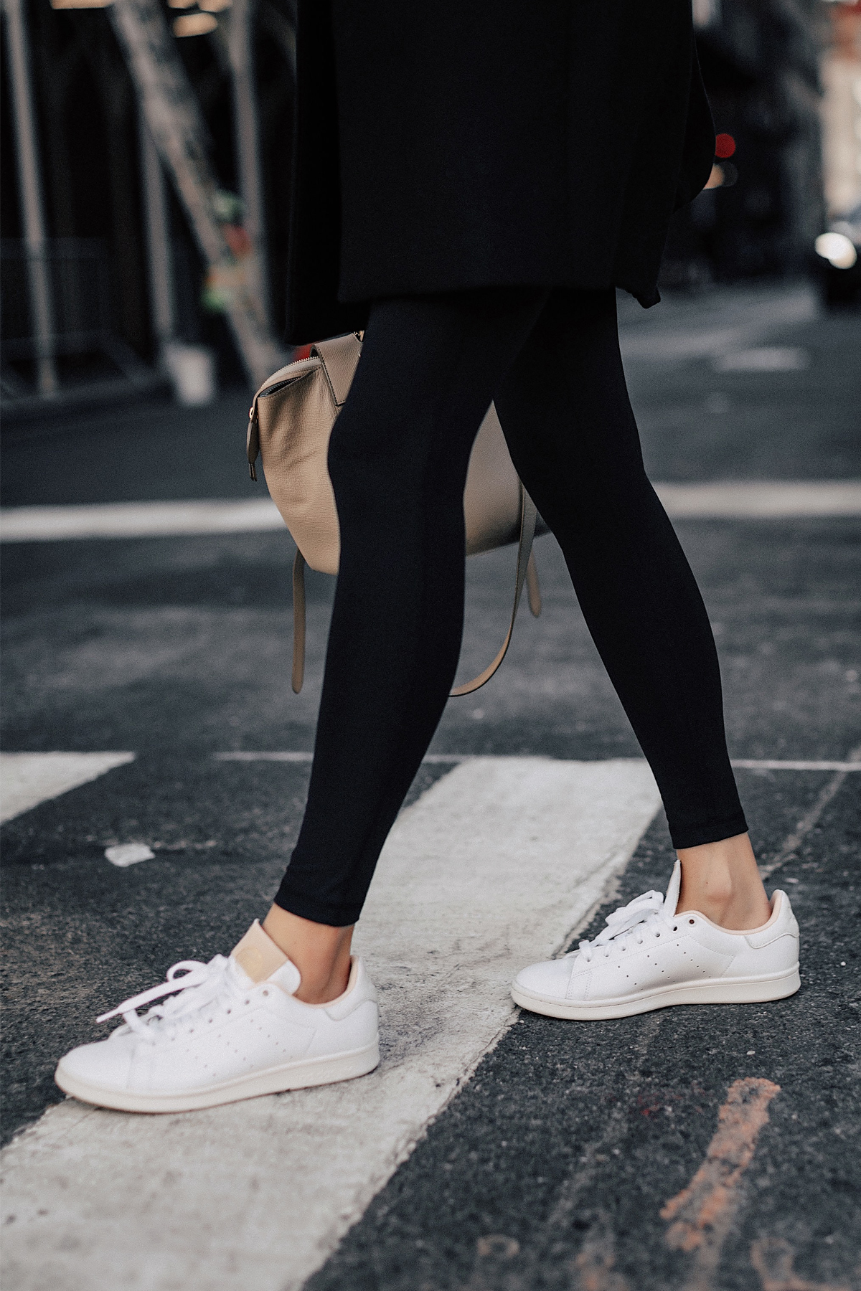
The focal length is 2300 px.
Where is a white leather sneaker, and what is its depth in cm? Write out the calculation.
Position in the image: (224, 1036)
Edge pixels: (57, 1071), (374, 1005)
Size in the image = √((374 − 57)² + (1071 − 1005)²) = 324 px
Actual size ≈ 26.2 cm
Depth = focal length × actual size ÷ size in the image = 2300 × 26.2 ÷ 324 = 186.0 cm
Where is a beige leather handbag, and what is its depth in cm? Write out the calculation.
Position in the image: (313, 496)
Edge pixels: (250, 408), (537, 581)
Size in the image = √((537 − 250)² + (581 − 408)²) = 335 px
Actual size ≈ 29.7 cm
Depth = focal length × actual size ÷ size in the image = 2300 × 29.7 ÷ 335 = 203.9 cm
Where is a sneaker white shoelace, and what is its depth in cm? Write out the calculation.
Position in the image: (184, 997)
Edge pixels: (97, 1021), (234, 972)
Size in the image = √((234 − 97)² + (1021 − 972)²) = 145 px
Actual size ≈ 11.9 cm
Depth = focal length × actual size ÷ size in the image = 2300 × 11.9 ÷ 145 = 188.8 cm
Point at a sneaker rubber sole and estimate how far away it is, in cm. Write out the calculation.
Position in the image: (227, 1087)
Edge pixels: (67, 1092), (377, 1064)
Size in the image = √((377 − 67)² + (1092 − 1064)²) = 311 px
Actual size ≈ 25.2 cm
Depth = focal length × actual size ÷ size in the image = 2300 × 25.2 ÷ 311 = 186.4 cm
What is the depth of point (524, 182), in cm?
180.0
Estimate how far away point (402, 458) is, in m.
1.833
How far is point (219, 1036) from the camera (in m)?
1.845
